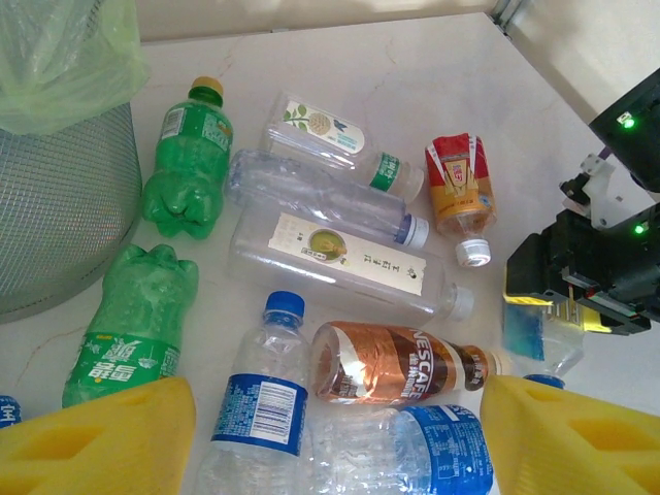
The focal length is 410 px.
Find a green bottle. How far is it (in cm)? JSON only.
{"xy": [182, 200], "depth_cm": 30.7}
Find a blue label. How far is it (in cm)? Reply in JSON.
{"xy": [262, 413], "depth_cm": 24.6}
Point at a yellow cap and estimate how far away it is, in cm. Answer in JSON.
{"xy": [207, 81], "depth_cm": 38.0}
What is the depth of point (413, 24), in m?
0.599
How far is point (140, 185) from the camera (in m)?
0.316
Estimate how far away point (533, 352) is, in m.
0.358
